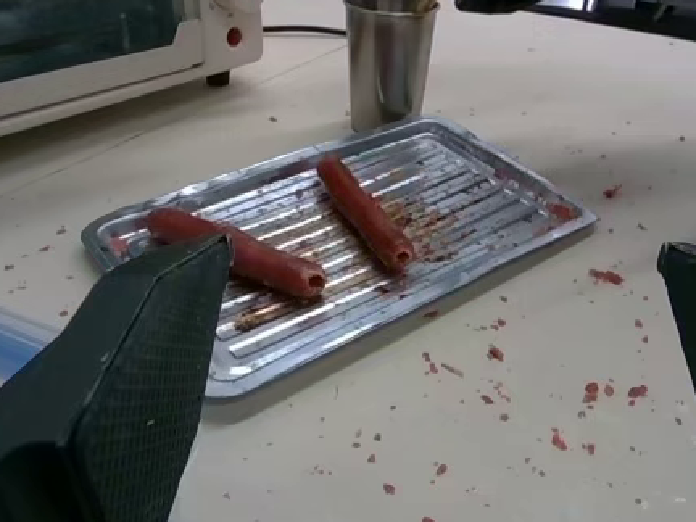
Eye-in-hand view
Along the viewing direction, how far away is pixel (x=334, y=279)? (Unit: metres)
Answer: Its depth is about 0.273 metres.
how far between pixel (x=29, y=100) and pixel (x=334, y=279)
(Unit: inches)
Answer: I'd say 7.8 inches.
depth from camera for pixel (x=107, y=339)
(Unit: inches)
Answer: Somewhere near 2.7 inches.
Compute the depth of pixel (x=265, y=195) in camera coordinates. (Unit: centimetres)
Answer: Approximately 33.3 centimetres.
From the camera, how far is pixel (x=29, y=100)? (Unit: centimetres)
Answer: It's 34.0 centimetres away.
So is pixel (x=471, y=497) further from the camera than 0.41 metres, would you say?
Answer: Nope
